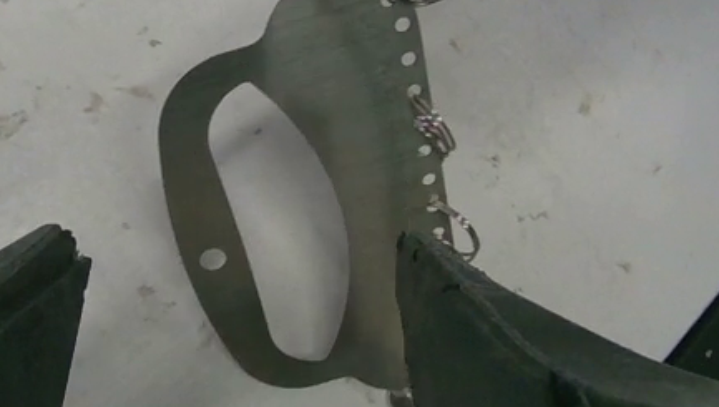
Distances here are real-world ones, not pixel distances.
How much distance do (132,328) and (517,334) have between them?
17.2 cm

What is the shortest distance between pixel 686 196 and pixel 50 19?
0.917 feet

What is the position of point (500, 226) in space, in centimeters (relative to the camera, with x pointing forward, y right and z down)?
(29.9, 5.5, 0.9)

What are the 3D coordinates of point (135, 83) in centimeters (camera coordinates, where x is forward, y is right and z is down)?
(25.0, -8.1, -4.3)

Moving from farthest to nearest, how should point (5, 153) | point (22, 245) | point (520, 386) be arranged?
point (5, 153), point (22, 245), point (520, 386)

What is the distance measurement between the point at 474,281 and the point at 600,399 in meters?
0.047

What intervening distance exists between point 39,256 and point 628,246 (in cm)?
26.5

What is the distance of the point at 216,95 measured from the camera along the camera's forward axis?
254 mm

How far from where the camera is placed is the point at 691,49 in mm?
363

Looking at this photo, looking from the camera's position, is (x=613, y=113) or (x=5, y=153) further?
(x=613, y=113)

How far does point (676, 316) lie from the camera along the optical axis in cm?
32.4

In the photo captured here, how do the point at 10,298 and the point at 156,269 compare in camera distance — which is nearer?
the point at 10,298

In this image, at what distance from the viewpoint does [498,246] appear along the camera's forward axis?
29.7 cm

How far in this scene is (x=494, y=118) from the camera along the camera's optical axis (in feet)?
1.014

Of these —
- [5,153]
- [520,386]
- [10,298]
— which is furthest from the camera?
[5,153]

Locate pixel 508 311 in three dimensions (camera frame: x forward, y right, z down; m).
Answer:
(0.101, 0.020, 0.014)

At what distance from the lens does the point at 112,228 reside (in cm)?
23.7

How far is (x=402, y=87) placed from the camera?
0.640ft

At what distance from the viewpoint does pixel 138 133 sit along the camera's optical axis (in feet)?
0.812

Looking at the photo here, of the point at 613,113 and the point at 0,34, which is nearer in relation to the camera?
the point at 0,34

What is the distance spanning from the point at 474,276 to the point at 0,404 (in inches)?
2.89

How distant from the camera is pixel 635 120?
33.9cm

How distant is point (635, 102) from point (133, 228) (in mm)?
231
